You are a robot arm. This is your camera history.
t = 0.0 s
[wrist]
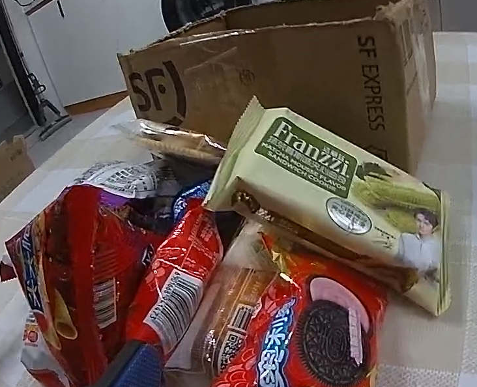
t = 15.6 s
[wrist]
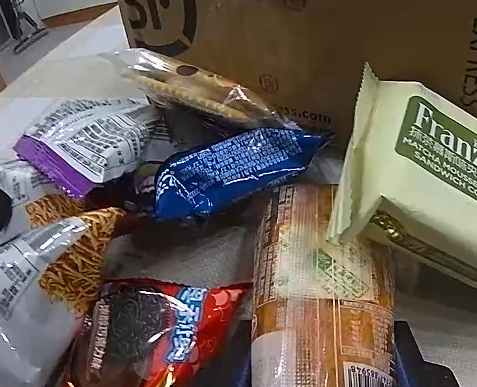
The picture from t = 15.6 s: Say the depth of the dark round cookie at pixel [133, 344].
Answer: I'd say 11.7 cm.
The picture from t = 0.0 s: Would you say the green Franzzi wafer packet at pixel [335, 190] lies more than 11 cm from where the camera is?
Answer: yes
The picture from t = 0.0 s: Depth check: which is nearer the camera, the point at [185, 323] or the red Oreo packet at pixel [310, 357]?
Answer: The red Oreo packet at pixel [310, 357] is closer.
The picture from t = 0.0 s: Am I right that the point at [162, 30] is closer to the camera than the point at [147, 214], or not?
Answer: no
